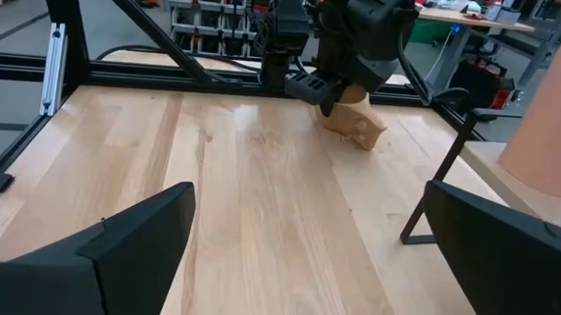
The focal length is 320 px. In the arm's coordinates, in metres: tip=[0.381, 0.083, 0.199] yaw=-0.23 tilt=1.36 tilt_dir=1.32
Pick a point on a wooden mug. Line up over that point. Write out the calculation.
Wooden mug: pixel (356, 118)
Where the gripper would land: below the picture
Offset right in the picture: about 0.136 m
Offset up in the picture: about 0.380 m
Picture right, in the arm's axes = (cos(yaw), sin(yaw)) = (cos(-0.23), sin(-0.23)) = (0.974, -0.228)
Picture up, in the arm's axes = (-sin(yaw), cos(yaw)) = (0.228, 0.974)
Move = offset right * picture right + offset up * picture up = 0.136 * (0.974, -0.228) + 0.380 * (0.228, 0.974) = (0.219, 0.339) m
Target = tip + move = (0.381, 0.083) + (0.219, 0.339) = (0.600, 0.422) m
Distance to move = sqrt(0.219^2 + 0.339^2) = 0.404 m
Lined up before moving (within 0.02 m)? 0.404 >= 0.02, so no
